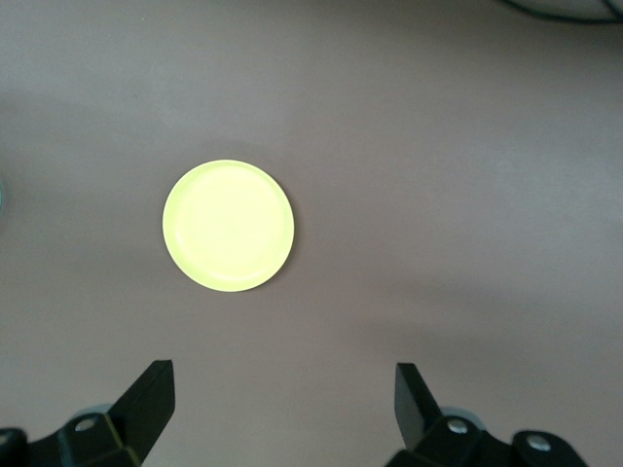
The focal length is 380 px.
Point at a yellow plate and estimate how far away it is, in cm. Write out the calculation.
Location: (228, 219)
Edges: (163, 225), (293, 225)
Size in pixels = 293 - 163 = 130 px
Actual size ≈ 18.4 cm
Distance from the camera = focal length * actual size / size in pixels = 380 * 18.4 / 130 = 53.8 cm
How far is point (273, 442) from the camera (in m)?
0.571
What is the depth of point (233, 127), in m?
0.516
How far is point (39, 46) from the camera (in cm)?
51.6
